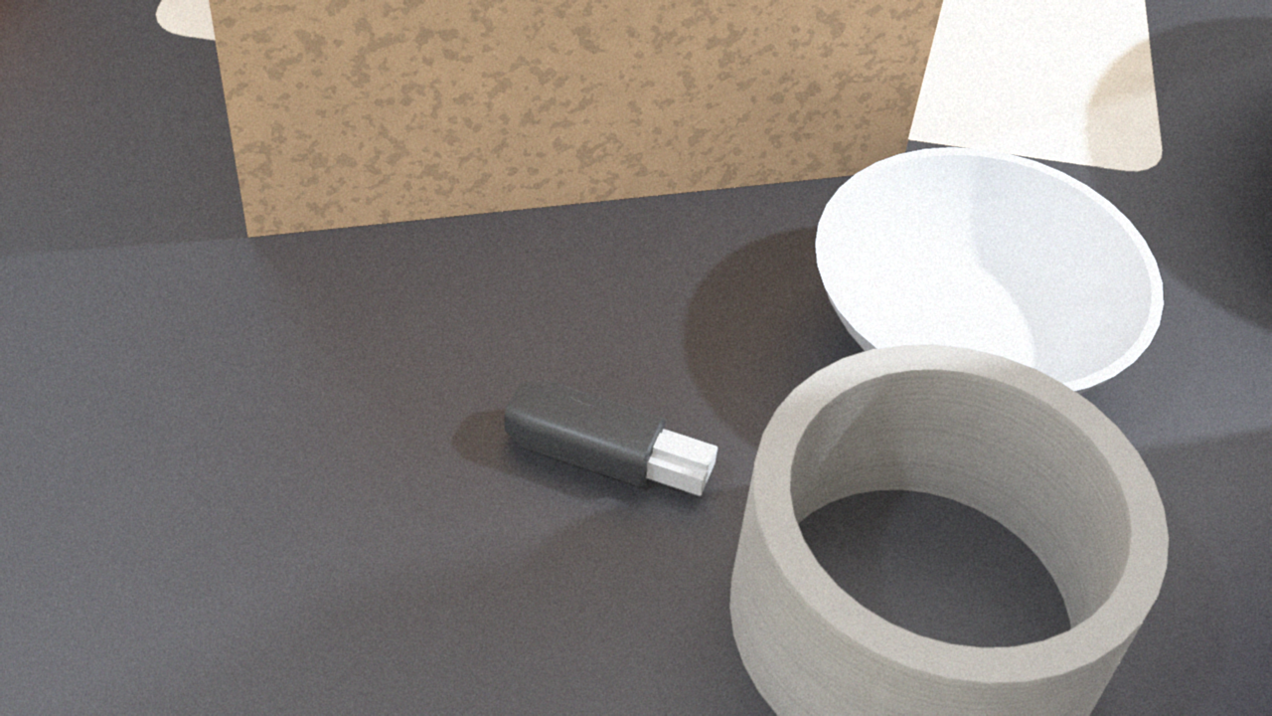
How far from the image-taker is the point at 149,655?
36.6cm

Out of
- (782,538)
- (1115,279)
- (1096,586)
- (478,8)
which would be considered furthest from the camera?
(1115,279)

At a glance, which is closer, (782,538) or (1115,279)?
(782,538)

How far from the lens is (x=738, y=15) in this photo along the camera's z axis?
43.5cm

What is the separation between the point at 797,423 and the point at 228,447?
0.490 ft

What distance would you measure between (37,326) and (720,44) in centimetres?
20.3

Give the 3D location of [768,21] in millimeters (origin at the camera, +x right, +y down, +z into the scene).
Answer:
(37, -93, 439)

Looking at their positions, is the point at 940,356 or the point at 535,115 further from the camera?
the point at 535,115

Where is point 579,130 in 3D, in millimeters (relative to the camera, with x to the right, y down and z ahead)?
(-16, -65, 454)

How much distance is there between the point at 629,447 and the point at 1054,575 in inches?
4.38

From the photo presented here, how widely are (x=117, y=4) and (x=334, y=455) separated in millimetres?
207

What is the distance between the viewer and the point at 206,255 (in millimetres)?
452

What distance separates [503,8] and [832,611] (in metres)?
0.185

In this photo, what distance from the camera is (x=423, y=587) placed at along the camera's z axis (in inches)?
15.10

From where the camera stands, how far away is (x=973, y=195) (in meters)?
0.464

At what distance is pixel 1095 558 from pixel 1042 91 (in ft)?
0.677

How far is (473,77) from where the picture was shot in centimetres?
43.1

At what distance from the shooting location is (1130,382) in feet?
1.452

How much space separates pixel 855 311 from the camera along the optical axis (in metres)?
0.437

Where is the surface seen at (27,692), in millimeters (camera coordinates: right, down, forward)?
(-138, 76, 358)

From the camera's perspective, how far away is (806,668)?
13.59 inches

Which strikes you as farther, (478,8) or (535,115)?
(535,115)

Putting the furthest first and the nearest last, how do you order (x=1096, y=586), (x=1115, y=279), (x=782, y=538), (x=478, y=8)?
(x=1115, y=279) > (x=478, y=8) > (x=1096, y=586) > (x=782, y=538)
